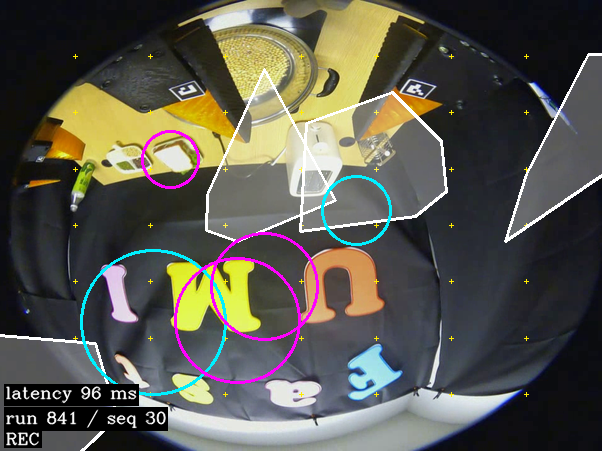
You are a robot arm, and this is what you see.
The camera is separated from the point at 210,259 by 0.65 m.
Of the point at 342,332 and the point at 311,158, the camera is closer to the point at 311,158.
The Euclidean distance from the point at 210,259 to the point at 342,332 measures 0.57 m.
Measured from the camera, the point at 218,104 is 0.08 m away.
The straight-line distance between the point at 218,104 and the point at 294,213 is 0.61 m.
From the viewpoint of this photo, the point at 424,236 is 0.69 m away.
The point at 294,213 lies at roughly 0.70 m from the camera.
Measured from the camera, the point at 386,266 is 0.68 m away.
